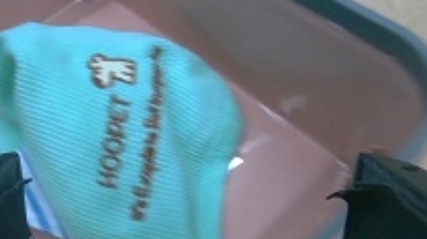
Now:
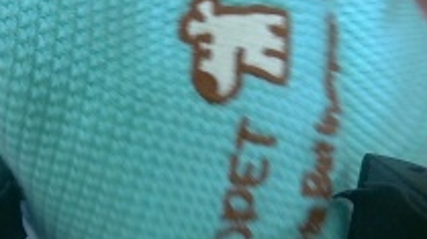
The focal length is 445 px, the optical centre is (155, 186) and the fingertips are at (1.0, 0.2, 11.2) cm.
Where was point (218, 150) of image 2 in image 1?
[103, 105]
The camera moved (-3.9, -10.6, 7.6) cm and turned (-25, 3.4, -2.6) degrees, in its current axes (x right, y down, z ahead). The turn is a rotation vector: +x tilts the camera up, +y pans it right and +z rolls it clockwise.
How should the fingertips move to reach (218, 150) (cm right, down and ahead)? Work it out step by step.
Same point in image 1: (103, 105)
Lens distortion: small
With the camera's turn undone = (103, 105) rotated by (25, -3.4, 2.6) degrees = (71, -135)
Parallax in y = -135 - 150 = -285 px
Pixels from centre = -135 - 186 = -321 px
Depth = (focal length * move down - pixels from centre * move ahead) / parallax = (445 * (-10.6) - (-321) * 7.6) / (-285) = (-4717 - (-2439.6)) / (-285) = -2277.4 / (-285) = 8.0 cm
Right of the camera = (x - centre x) * depth / focal length = (218 - 155) * 8.0 / 445 = 1.1 cm
Down from the camera = (y - centre y) * depth / focal length = (150 - 186) * 8.0 / 445 = -0.6 cm
From the fingertips = (right, down, depth) - fingertips = (1.1, -0.6, 8.0) - (1.0, 0.2, 11.2) = (0.1, -0.8, -3.2) cm
Between the fingers? maybe
